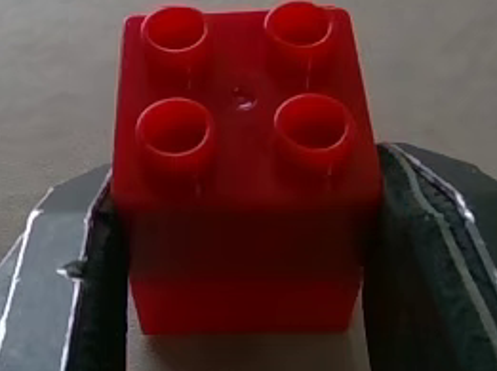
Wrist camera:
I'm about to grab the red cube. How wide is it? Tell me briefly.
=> About 1.2 in.
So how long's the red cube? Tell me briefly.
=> Somewhere around 1.6 in.
